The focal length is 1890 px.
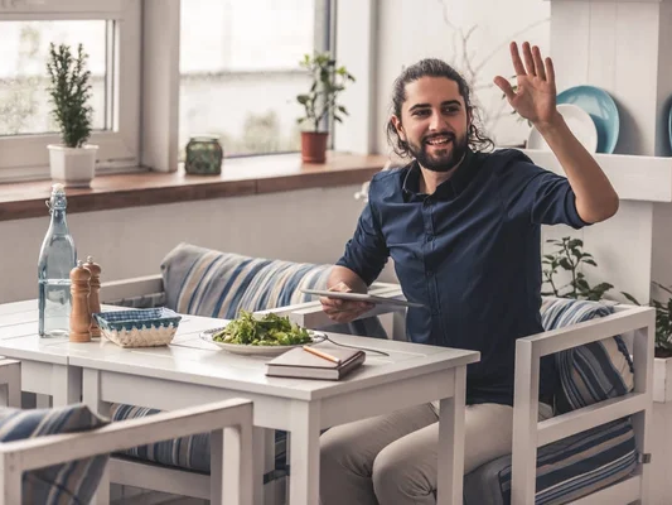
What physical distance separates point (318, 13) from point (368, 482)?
333 cm

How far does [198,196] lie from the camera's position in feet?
18.7

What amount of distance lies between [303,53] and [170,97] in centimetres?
110

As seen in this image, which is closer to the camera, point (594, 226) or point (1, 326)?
point (1, 326)

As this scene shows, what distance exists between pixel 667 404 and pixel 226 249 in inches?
64.8

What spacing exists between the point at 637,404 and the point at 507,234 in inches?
24.7

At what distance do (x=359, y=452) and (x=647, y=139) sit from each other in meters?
1.42

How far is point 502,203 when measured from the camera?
4.00m

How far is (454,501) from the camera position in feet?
11.8

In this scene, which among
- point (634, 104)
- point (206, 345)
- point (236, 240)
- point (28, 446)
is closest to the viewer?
point (28, 446)

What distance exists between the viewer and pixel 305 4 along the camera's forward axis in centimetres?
690

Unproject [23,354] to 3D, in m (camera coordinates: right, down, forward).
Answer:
(-0.60, 0.19, 3.61)

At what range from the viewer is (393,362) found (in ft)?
11.3

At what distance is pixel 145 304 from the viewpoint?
492 centimetres

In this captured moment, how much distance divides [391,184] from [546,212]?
0.52 m

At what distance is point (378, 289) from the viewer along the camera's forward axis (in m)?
4.75

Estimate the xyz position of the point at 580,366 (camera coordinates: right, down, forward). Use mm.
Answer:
(552, 258, 4277)

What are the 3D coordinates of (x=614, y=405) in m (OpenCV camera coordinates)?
(0.62, 0.34, 4.22)

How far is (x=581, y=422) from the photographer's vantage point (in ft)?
13.4

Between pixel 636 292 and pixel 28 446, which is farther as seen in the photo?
pixel 636 292

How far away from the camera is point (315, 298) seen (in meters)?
4.76

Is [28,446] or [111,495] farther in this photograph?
[111,495]

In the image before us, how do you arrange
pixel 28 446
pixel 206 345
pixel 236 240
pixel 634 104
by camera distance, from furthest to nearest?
pixel 236 240, pixel 634 104, pixel 206 345, pixel 28 446
